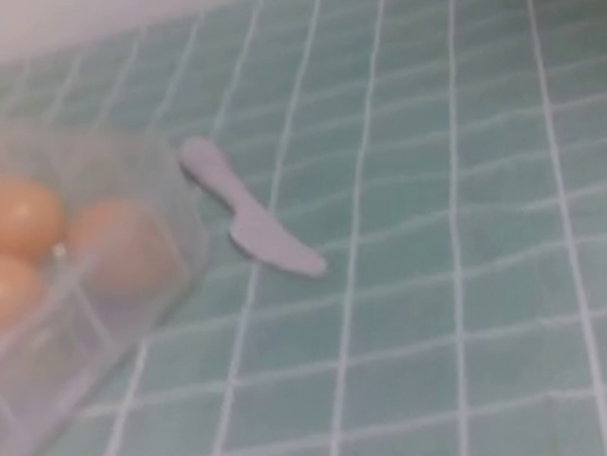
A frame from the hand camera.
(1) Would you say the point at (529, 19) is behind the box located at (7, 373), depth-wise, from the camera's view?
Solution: yes
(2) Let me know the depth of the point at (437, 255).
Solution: ~43.8 cm
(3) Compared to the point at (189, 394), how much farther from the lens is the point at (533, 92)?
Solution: ~9.5 cm
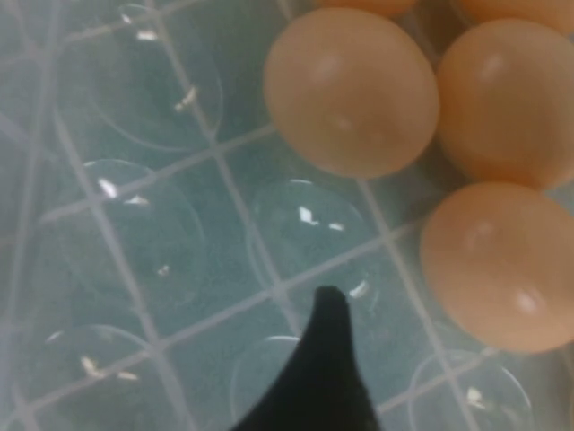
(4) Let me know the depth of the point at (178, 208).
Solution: ~17.0 cm
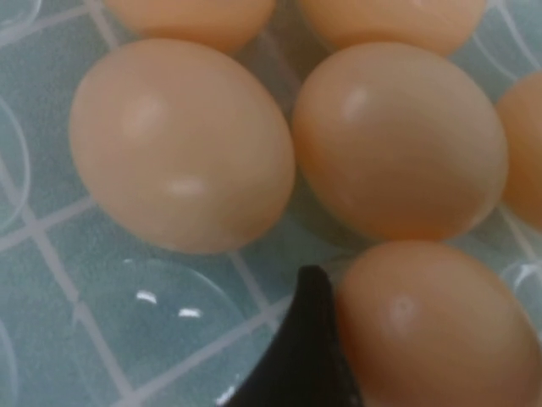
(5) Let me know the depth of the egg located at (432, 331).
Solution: ~9.5 cm
